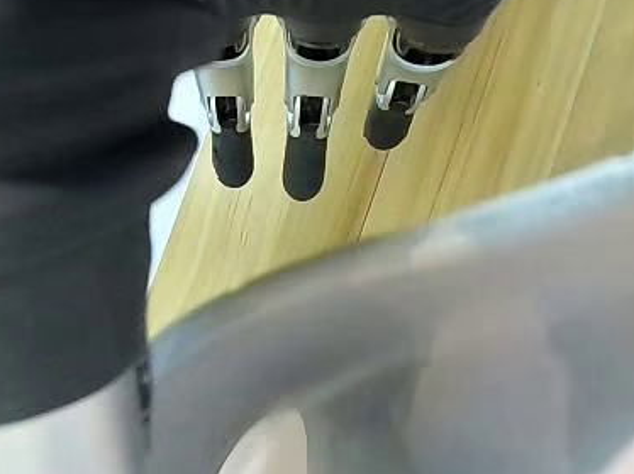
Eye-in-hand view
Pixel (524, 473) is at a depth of 146 millimeters.
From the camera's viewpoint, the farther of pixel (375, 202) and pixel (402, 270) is pixel (375, 202).
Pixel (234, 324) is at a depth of 136 millimeters.
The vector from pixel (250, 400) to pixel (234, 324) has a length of 32 millimeters.
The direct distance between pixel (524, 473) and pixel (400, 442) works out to 33 millimeters.
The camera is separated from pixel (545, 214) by 135 millimeters.
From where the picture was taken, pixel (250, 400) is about 155 millimeters away.
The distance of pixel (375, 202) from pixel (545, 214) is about 81 millimeters.
